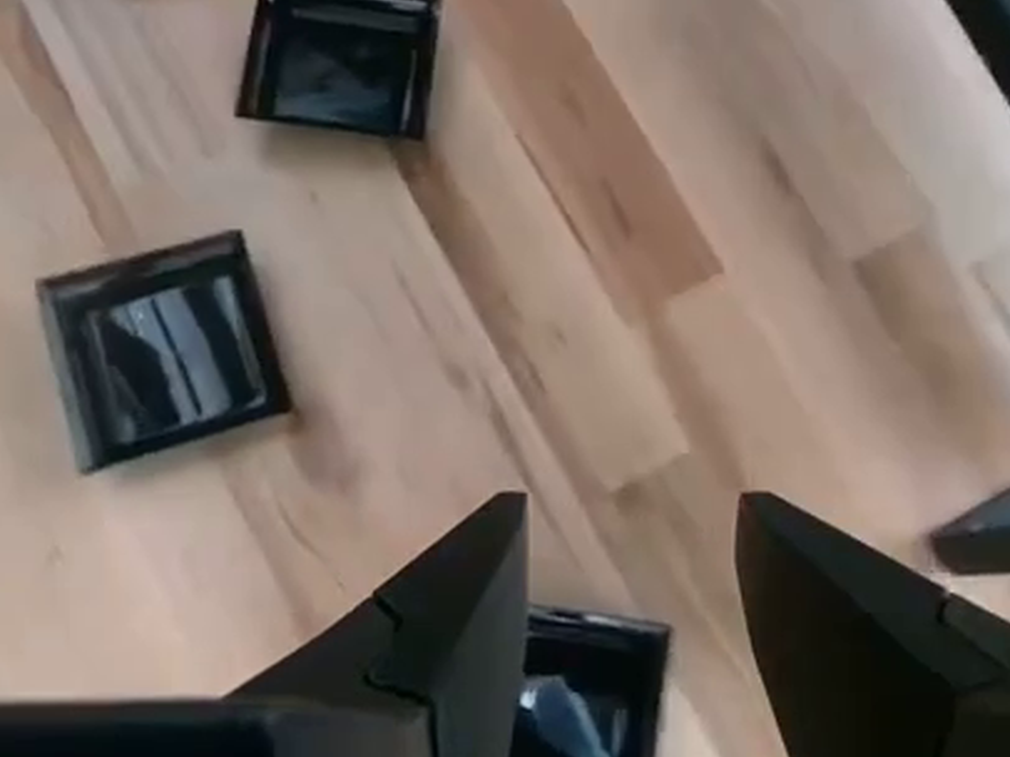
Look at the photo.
Going straight from the small glossy black square plate at pixel [583, 755] to the square mini plate at pixel [162, 354] covers 175 mm.
The true width of the square mini plate at pixel [162, 354] is 63 mm.
